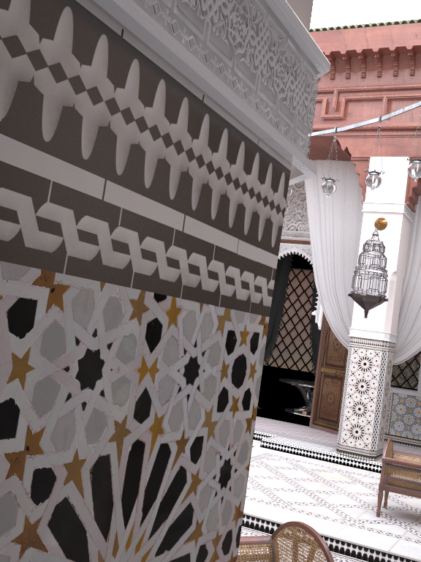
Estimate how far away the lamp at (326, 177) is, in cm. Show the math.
Opposite edges: (336, 131), (332, 194)
True size ≈ 33.3 cm
Size in the image = sqrt((336 - 332)^2 + (194 - 131)^2) = 63 px
Focal length ≈ 650 px
Depth = focal length * true size / size in the image = 650 * 33.3 / 63 = 343.6 cm
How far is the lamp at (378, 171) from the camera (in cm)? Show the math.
Opposite edges: (379, 117), (381, 182)
True size ≈ 31.5 cm
Size in the image = sqrt((381 - 379)^2 + (182 - 117)^2) = 65 px
Depth = focal length * true size / size in the image = 650 * 31.5 / 65 = 315.0 cm
